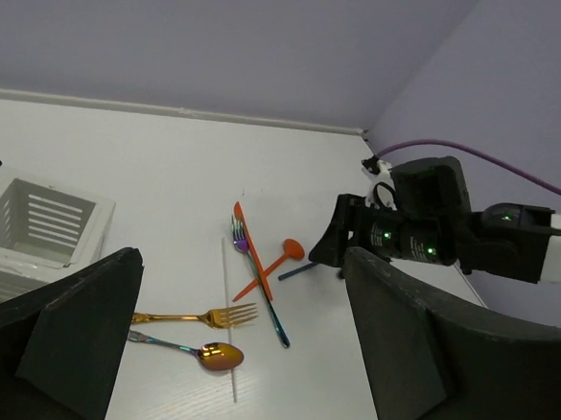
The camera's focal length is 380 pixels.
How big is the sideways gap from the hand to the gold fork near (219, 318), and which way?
4.3 centimeters to the left
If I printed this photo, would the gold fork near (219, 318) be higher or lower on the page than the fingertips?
lower
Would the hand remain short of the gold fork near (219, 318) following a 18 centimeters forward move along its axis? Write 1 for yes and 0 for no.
0
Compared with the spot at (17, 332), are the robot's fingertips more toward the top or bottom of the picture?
top
